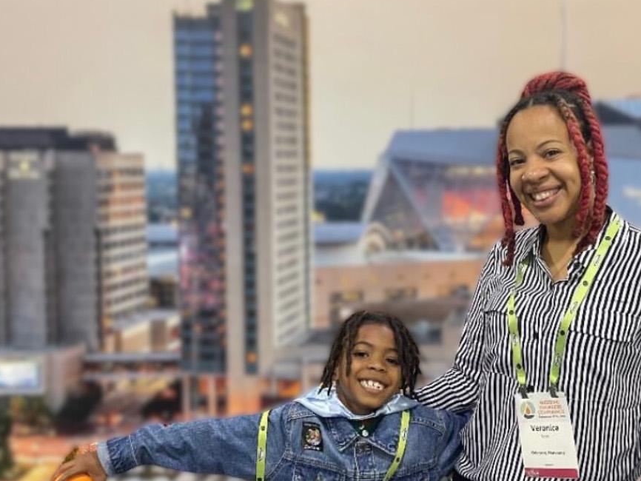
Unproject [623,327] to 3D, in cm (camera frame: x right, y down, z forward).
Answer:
(36, 10, 107)

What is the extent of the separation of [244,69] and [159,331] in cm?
104

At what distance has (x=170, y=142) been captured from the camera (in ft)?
11.2

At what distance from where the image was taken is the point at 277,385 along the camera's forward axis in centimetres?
355

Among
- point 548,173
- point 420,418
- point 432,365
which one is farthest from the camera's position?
point 432,365

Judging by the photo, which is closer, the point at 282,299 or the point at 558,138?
the point at 558,138

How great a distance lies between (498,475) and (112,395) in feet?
8.76

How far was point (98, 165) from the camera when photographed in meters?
3.51

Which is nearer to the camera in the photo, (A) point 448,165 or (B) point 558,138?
(B) point 558,138

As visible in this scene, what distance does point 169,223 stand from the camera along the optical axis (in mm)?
3494

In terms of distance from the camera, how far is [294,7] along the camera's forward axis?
10.8 ft

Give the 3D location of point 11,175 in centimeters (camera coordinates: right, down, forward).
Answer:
(-118, -25, 358)

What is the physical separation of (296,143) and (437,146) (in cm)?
52

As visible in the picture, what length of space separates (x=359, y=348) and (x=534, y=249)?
0.94 ft

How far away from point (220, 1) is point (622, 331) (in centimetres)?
255

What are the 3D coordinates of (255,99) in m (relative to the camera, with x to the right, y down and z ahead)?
(-0.24, -0.52, 3.42)

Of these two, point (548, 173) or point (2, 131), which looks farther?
point (2, 131)

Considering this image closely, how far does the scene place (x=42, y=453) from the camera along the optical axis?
12.0 ft

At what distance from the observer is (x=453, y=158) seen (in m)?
3.35

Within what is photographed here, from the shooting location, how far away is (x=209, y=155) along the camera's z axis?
11.3 feet

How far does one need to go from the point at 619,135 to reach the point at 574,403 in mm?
2362

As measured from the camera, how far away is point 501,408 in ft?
3.82

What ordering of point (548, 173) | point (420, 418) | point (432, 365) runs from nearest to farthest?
point (548, 173) → point (420, 418) → point (432, 365)
